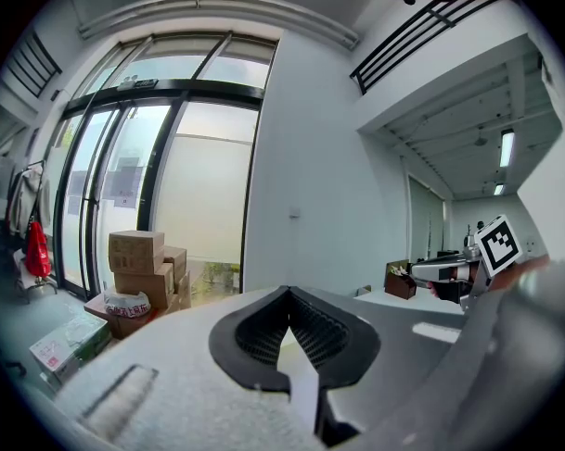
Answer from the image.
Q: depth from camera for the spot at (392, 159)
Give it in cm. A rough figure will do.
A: 165 cm from the camera.
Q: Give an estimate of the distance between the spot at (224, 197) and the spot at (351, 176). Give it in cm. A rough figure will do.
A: About 129 cm.
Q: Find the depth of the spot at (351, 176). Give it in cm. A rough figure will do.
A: Maybe 134 cm.
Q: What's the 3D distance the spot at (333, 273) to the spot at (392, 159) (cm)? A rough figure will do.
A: Straight line: 191 cm.
